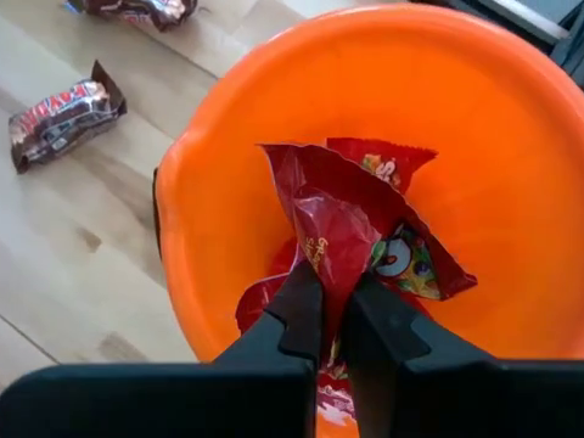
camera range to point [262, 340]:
7 centimeters
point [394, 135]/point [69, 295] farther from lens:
point [69, 295]
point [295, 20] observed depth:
29 centimeters
